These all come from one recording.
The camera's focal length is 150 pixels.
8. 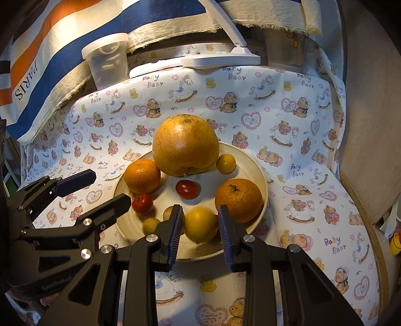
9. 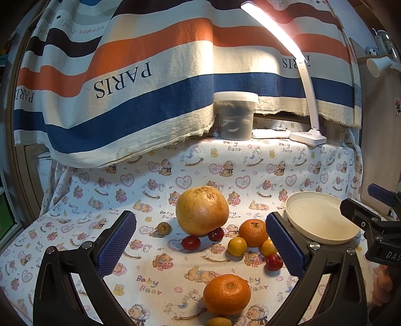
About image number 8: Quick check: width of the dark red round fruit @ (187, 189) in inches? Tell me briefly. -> I'd estimate 1.2 inches.
